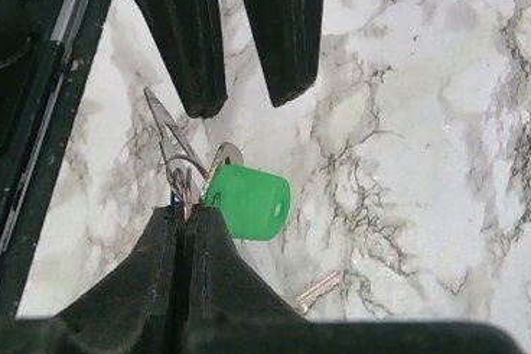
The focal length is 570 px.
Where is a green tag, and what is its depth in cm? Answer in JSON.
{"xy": [251, 200], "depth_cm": 16.8}
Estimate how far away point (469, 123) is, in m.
0.356
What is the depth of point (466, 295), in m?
0.301
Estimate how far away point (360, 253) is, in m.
0.322
